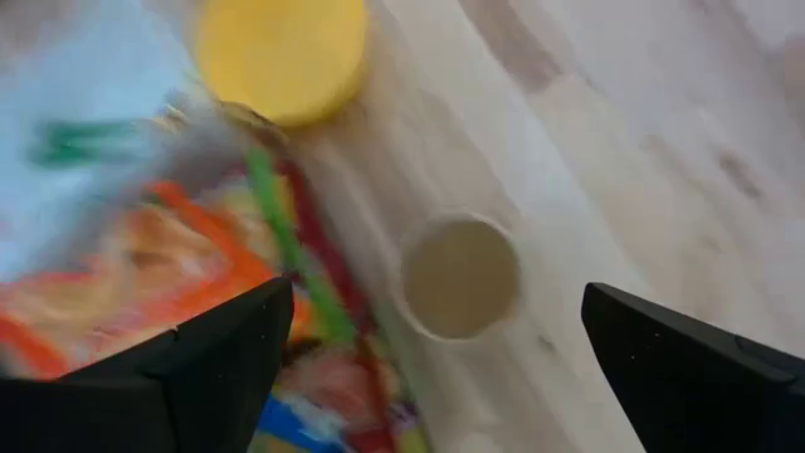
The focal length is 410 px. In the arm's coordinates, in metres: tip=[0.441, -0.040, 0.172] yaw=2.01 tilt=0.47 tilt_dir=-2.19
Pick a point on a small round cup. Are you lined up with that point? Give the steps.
Small round cup: pixel (460, 277)
Where the gripper would land: (467, 278)
Gap right in the image ≈ -0.003 m
Gap up in the image ≈ 0.001 m
Image right, in the arm's axes = (cos(yaw), sin(yaw)) = (cos(2.01), sin(2.01)) = (-0.425, 0.905)
Image up, in the arm's axes = (-sin(yaw), cos(yaw)) = (-0.905, -0.425)
Move = gap right × image right + gap up × image up = -0.003 × (-0.425, 0.905) + 0.001 × (-0.905, -0.425) = (0.000, -0.003) m
New position = tip + move = (0.441, -0.040) + (0.000, -0.003) = (0.441, -0.043) m
Distance to move = √(0.000² + (-0.003)²) = 0.003 m
Lined up (within 0.02 m)? 0.003 < 0.02, so yes
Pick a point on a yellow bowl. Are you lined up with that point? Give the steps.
Yellow bowl: pixel (283, 50)
Where the gripper would land: (467, 278)
Gap right in the image ≈ -0.128 m
Gap up in the image ≈ 0.148 m
Image right, in the arm's axes = (cos(yaw), sin(yaw)) = (cos(2.01), sin(2.01)) = (-0.425, 0.905)
Image up, in the arm's axes = (-sin(yaw), cos(yaw)) = (-0.905, -0.425)
Move = gap right × image right + gap up × image up = -0.128 × (-0.425, 0.905) + 0.148 × (-0.905, -0.425) = (-0.080, -0.179) m
New position = tip + move = (0.441, -0.040) + (-0.080, -0.179) = (0.361, -0.219) m
Distance to move = √((-0.080)² + (-0.179)²) = 0.196 m
Lined up (within 0.02 m)? 0.196 ≥ 0.02, so no
